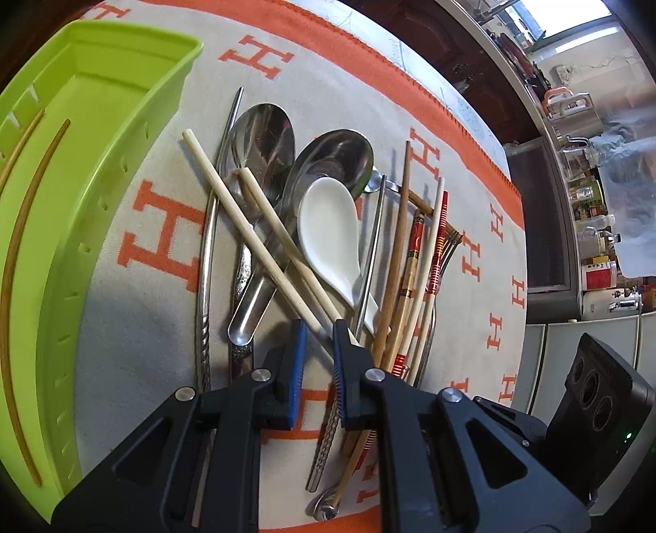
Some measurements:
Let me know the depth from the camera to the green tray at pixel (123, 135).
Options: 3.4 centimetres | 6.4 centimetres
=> 6.4 centimetres
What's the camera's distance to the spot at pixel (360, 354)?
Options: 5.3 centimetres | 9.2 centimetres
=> 9.2 centimetres
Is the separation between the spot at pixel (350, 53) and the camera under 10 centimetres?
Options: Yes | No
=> No
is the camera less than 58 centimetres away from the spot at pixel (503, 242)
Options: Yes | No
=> Yes
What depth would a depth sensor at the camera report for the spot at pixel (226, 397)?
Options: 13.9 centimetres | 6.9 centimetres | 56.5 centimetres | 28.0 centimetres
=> 6.9 centimetres
